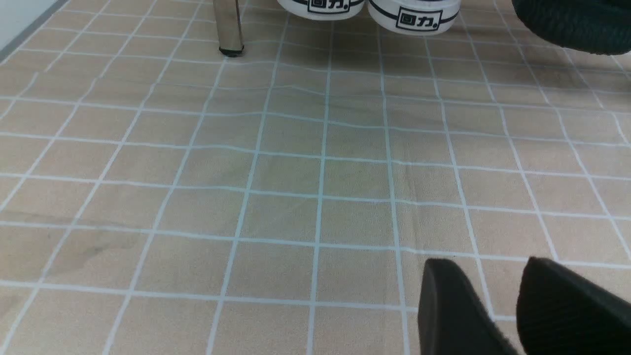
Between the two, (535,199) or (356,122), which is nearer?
(535,199)

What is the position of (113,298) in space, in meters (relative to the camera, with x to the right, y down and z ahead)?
(-0.105, 0.059, 0.230)

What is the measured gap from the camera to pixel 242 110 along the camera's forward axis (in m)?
0.350

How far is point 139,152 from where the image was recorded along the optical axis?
12.16 inches

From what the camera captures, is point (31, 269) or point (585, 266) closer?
point (31, 269)

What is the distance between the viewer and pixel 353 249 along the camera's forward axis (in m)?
0.259

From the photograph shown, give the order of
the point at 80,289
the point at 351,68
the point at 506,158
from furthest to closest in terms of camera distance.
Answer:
1. the point at 351,68
2. the point at 506,158
3. the point at 80,289

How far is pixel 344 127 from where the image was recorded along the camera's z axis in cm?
34.0

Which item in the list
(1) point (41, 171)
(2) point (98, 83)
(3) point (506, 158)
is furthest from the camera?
(2) point (98, 83)

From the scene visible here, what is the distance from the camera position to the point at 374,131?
1.113ft

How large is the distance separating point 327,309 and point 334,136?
0.144m

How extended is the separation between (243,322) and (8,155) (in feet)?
0.678

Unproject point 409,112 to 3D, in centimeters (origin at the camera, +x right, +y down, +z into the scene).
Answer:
(7.4, -5.7, 35.9)

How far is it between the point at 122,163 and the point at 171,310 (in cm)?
12.0

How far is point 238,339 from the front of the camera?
217 millimetres

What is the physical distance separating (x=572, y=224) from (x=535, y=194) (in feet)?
0.096

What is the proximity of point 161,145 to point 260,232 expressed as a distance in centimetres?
10.7

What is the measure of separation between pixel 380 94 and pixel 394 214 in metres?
0.134

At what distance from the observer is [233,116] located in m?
0.344

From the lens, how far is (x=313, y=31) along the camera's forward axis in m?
0.448

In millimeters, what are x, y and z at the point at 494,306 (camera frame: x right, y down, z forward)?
(94, 66, 238)

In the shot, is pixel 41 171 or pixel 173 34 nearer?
pixel 41 171

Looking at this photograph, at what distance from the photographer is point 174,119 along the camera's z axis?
337 millimetres
